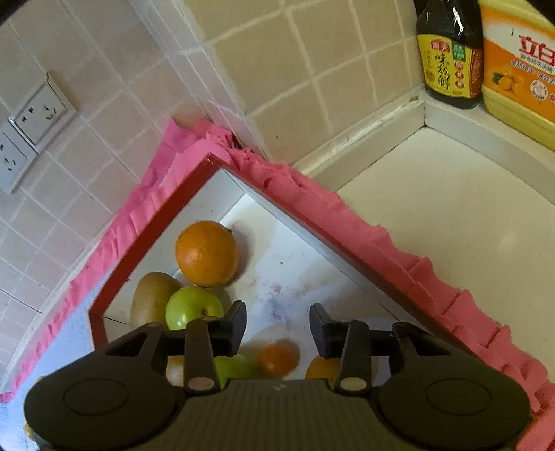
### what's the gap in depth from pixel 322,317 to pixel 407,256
Pixel 407,256 sits 9.4 centimetres further back.

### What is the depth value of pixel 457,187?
Roughly 24.3 centimetres.

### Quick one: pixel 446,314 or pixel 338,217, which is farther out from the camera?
I think pixel 338,217.

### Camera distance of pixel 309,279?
The camera is 20.1 centimetres from pixel 309,279.

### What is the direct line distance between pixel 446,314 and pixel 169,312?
I get 22.1 centimetres.

